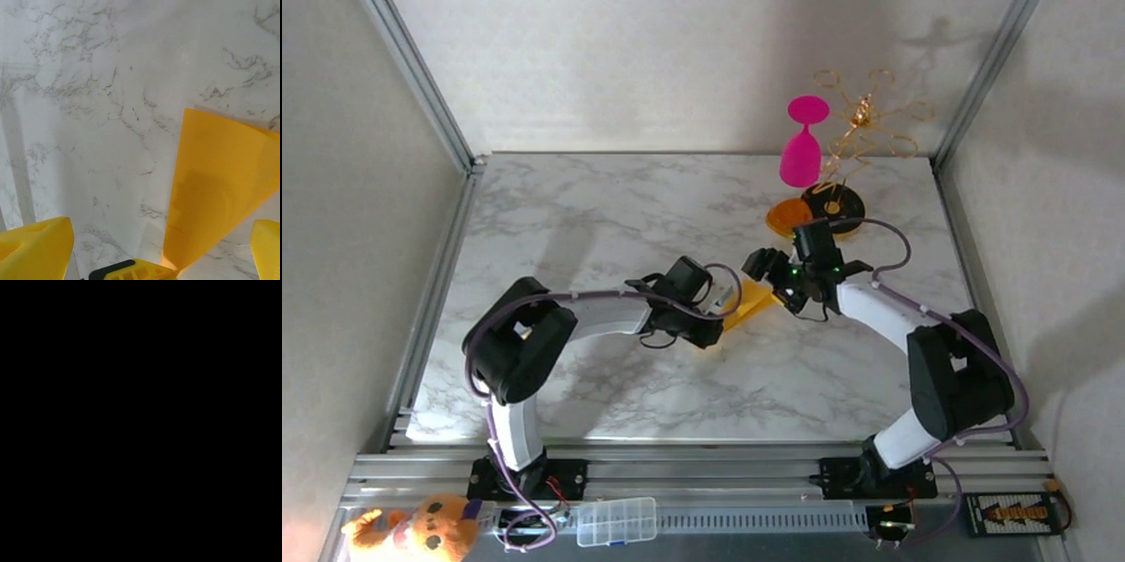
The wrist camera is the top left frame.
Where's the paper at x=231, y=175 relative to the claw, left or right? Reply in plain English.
To grasp the paper at x=231, y=175, the jaws have to slide right.
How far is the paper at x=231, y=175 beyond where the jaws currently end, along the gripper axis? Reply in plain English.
The gripper's remaining advance to be level with the paper at x=231, y=175 is 6.3 centimetres.
